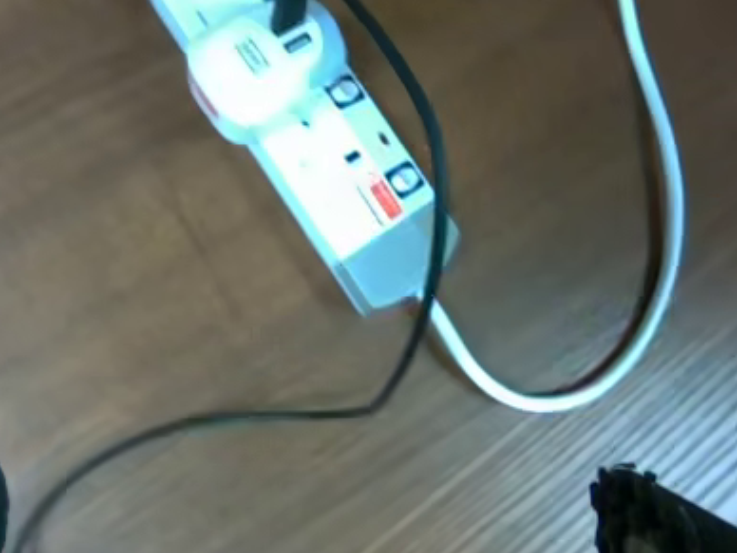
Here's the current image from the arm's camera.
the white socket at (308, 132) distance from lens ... 11.8 inches
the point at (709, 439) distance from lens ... 14.2 inches
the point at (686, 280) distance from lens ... 14.7 inches
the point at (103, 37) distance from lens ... 12.0 inches
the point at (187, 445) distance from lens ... 11.3 inches
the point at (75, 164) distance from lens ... 11.5 inches
